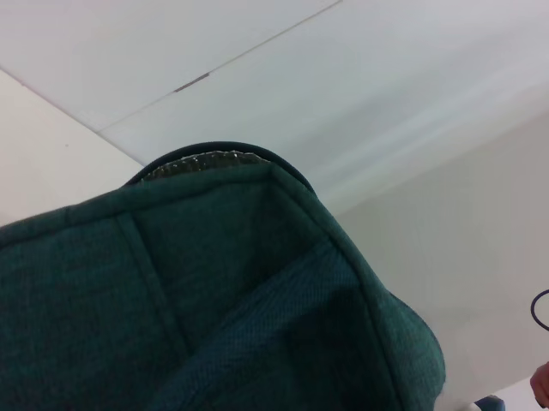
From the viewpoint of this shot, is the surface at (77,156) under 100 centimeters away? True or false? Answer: true
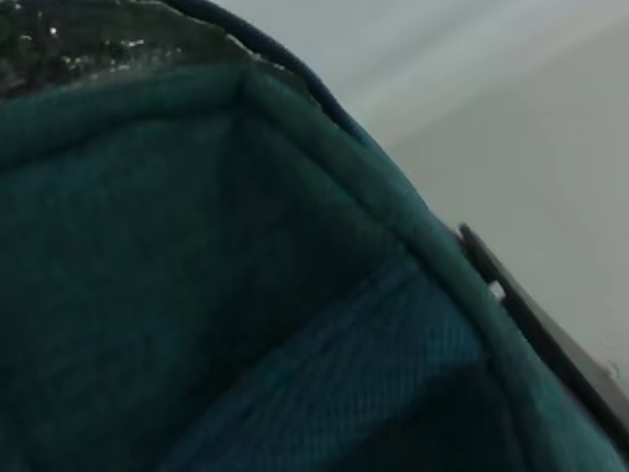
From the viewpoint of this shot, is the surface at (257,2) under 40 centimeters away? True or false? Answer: false
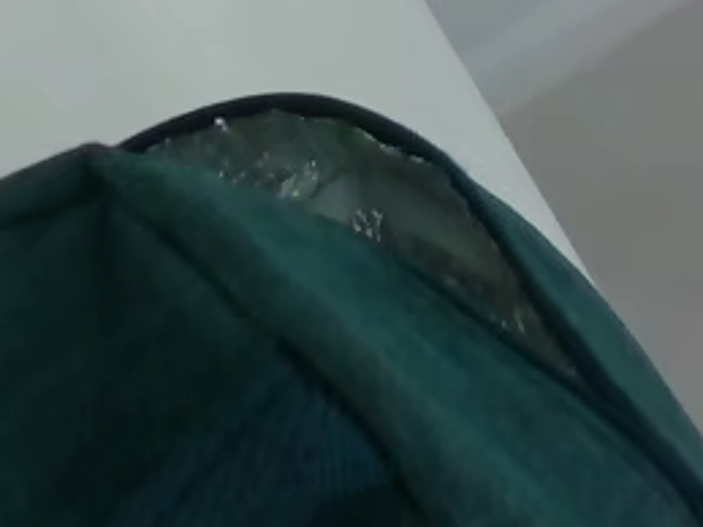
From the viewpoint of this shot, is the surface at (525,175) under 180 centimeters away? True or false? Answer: true
